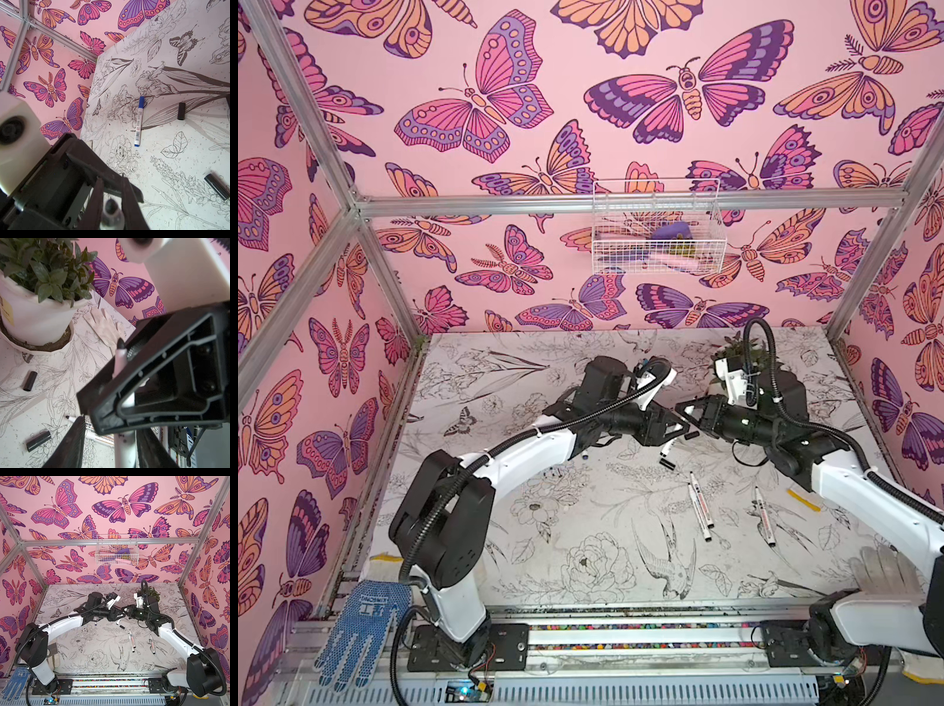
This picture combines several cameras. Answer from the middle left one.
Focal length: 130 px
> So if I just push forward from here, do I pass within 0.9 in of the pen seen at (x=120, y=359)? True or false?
False.
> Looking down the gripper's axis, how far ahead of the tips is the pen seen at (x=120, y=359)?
Approximately 11 mm.
